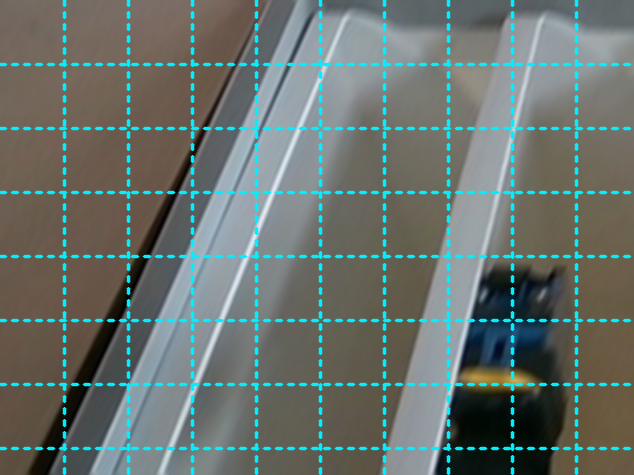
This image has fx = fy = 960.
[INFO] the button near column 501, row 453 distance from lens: 8.9 inches
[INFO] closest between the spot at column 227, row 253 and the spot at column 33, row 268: the spot at column 33, row 268
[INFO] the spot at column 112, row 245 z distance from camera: 10.3 inches
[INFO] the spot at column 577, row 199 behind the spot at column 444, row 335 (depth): 3.9 inches
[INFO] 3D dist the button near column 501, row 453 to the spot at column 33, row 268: 4.6 inches
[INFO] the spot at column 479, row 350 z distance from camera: 9.4 inches
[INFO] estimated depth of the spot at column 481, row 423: 9.1 inches
